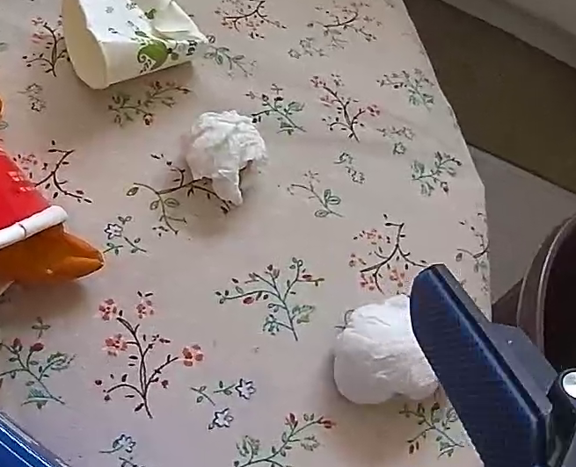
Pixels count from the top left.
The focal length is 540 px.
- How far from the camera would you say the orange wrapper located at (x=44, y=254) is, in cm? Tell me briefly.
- Looking through the camera, the orange wrapper located at (x=44, y=254) is about 22.8 centimetres away.
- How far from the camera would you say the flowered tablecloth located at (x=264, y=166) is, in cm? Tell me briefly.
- Looking through the camera, the flowered tablecloth located at (x=264, y=166) is about 32.4 centimetres away.
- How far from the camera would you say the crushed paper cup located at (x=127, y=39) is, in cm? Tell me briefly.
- Looking through the camera, the crushed paper cup located at (x=127, y=39) is about 28.9 centimetres away.
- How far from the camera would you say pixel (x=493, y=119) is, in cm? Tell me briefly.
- Looking through the camera, pixel (x=493, y=119) is about 85.9 centimetres away.
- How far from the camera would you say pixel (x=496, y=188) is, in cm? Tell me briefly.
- Looking through the camera, pixel (x=496, y=188) is about 77.7 centimetres away.
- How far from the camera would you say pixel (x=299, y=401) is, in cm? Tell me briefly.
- Looking through the camera, pixel (x=299, y=401) is about 25.9 centimetres away.
